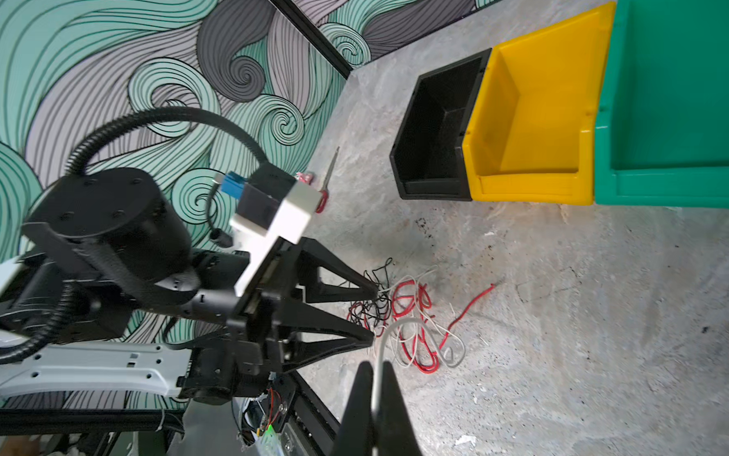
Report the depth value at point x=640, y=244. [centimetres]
23.3 centimetres or so.

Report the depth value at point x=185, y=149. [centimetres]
67.0 centimetres or so.

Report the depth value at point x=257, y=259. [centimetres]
19.7 centimetres or so.

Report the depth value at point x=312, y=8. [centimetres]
73.9 centimetres or so.

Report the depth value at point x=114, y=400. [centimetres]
65.3 centimetres or so.

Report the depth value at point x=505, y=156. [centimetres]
35.3 centimetres or so.

